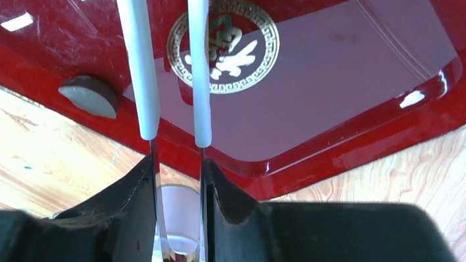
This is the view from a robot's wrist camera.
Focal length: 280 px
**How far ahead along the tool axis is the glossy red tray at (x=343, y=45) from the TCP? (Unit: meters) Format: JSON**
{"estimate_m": 0.037}

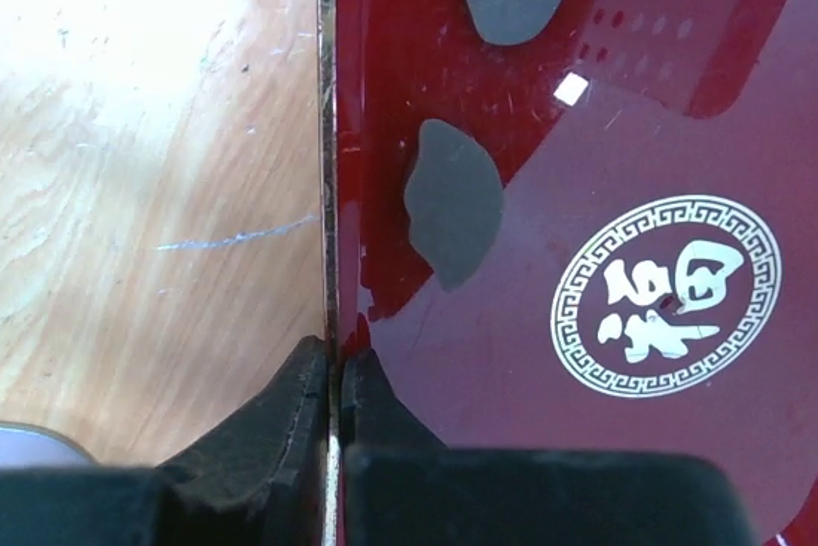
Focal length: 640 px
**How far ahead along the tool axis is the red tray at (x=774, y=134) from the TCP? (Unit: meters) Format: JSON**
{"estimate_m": 0.028}

